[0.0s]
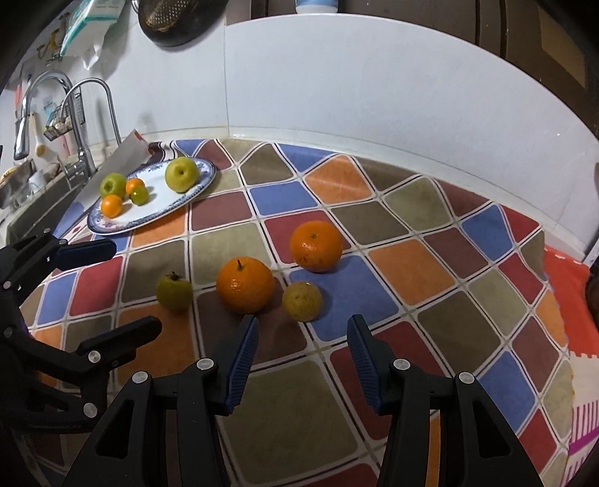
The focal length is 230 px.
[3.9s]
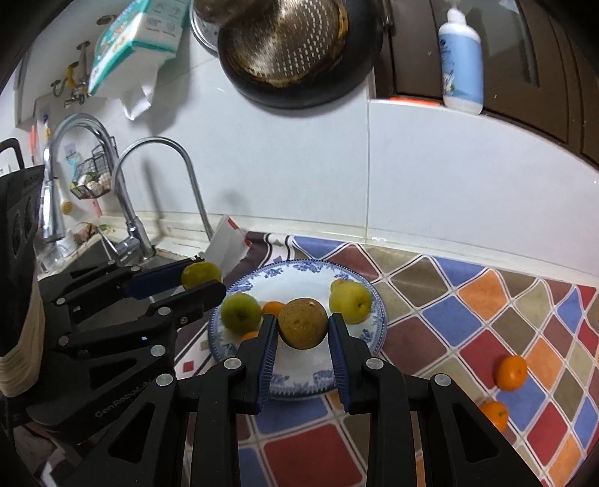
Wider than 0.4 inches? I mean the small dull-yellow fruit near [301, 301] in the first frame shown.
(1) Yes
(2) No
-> (1)
